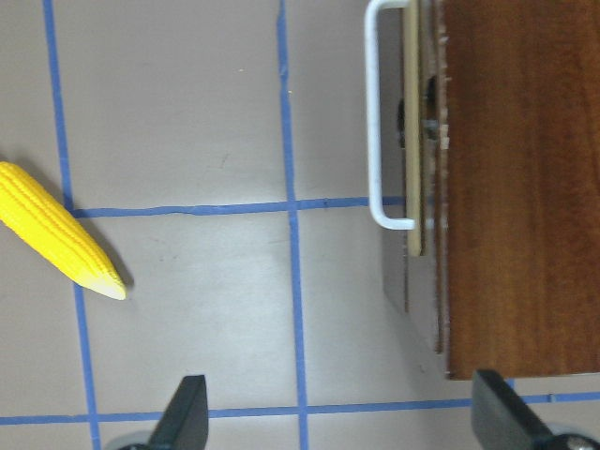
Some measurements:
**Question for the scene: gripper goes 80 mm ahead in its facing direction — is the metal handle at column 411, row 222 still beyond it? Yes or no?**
Yes

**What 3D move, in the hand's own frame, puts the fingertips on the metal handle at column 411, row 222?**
Right: 66 mm / up: 42 mm / forward: 167 mm

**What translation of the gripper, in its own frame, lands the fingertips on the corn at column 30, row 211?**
Left: 286 mm / up: 42 mm / forward: 276 mm

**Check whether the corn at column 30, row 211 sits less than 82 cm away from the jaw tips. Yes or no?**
Yes

